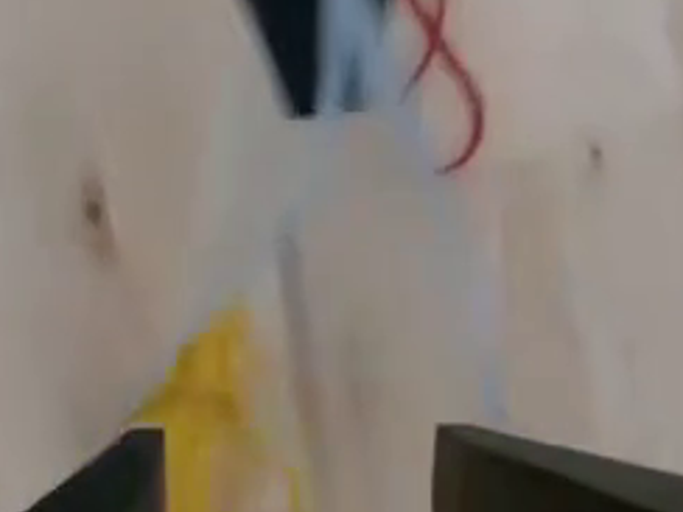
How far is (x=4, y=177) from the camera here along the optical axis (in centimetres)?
26.0

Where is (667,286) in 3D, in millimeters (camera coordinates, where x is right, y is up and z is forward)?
(97, -10, 291)

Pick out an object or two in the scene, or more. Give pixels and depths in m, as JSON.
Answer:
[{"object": "bag", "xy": [365, 283], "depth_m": 0.275}]

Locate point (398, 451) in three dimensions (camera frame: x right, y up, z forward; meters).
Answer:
(0.016, -0.058, 0.272)

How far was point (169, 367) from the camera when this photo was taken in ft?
0.864

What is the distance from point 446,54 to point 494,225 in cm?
5.4

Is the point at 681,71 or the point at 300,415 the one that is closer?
the point at 300,415

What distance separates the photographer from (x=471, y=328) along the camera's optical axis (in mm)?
279

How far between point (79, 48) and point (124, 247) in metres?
0.061

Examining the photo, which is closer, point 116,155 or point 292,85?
point 292,85

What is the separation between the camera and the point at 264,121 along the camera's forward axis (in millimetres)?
275

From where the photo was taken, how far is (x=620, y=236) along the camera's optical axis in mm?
290

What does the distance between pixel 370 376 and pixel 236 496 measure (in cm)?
5.3

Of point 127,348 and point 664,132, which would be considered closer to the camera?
point 127,348

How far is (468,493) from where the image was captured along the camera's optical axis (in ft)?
0.315

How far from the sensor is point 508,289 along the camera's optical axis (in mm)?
282

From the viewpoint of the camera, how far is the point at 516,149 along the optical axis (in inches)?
11.29

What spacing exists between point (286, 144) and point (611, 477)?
0.207 metres
